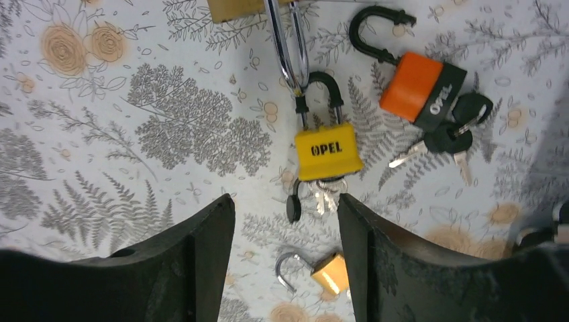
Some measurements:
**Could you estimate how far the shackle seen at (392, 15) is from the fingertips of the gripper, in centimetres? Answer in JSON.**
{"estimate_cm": 14.7}

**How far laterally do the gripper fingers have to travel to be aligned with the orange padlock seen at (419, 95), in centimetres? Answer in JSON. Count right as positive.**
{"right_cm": 9.0}

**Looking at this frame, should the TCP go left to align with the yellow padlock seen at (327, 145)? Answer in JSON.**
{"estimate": false}

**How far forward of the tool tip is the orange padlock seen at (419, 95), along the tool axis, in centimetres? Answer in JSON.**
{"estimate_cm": 7.9}

